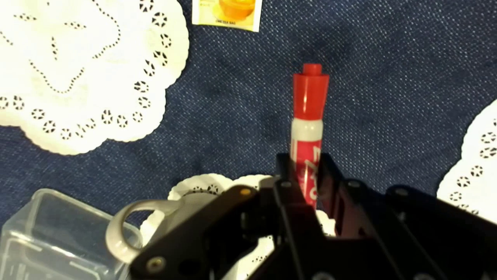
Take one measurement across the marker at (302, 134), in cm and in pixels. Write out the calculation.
True size ≈ 1.6 cm
Edge pixels: (291, 133), (322, 136)
Apparent size = √((322 − 291)² + (136 − 133)²) = 31 px
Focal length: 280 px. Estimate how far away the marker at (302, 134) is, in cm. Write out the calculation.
Depth = focal length × true size / apparent size = 280 × 1.6 / 31 = 14.5 cm
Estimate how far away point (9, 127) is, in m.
0.294
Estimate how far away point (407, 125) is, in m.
0.263
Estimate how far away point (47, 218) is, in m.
0.298
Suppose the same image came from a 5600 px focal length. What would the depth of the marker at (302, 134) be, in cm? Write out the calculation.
Depth = focal length × true size / apparent size = 5600 × 1.6 / 31 = 289.0 cm
